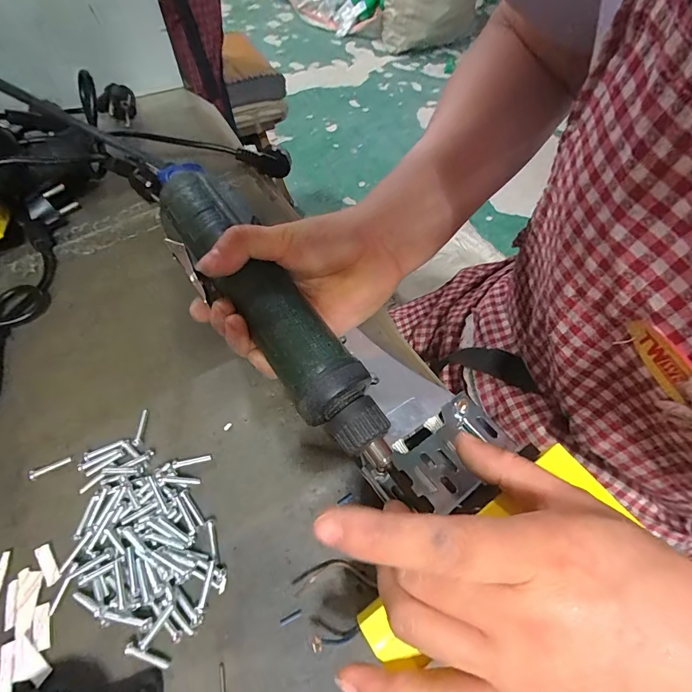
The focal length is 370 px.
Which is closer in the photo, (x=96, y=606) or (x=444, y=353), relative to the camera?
(x=96, y=606)

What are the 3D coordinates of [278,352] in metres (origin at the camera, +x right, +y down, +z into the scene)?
(-0.036, 0.003, 0.197)

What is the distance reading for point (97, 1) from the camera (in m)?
0.445

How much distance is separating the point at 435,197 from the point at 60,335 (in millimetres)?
287

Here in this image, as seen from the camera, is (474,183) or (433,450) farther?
(474,183)

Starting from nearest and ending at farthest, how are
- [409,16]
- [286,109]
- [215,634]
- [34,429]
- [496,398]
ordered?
[215,634] < [34,429] < [496,398] < [286,109] < [409,16]

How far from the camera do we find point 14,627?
7.17 inches

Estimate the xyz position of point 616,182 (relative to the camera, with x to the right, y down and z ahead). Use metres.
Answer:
(0.108, -0.066, 0.150)

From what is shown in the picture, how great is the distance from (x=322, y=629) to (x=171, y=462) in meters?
0.122

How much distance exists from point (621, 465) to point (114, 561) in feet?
0.928

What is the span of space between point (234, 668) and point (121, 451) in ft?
0.435

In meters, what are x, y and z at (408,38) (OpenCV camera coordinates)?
(0.348, -1.722, 2.099)

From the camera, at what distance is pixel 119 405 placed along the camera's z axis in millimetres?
252

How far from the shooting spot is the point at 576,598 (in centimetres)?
11.8

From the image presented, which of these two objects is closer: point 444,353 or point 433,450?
point 433,450

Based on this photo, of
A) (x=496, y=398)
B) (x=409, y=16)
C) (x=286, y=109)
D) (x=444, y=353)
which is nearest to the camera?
(x=496, y=398)

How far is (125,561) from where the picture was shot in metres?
0.195

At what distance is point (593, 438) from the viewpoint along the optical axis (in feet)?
0.731

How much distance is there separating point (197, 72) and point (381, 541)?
1044 mm

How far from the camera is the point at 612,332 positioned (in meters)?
0.180

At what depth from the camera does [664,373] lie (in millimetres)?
157

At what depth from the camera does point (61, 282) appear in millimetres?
308

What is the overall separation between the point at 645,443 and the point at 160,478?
0.266 metres
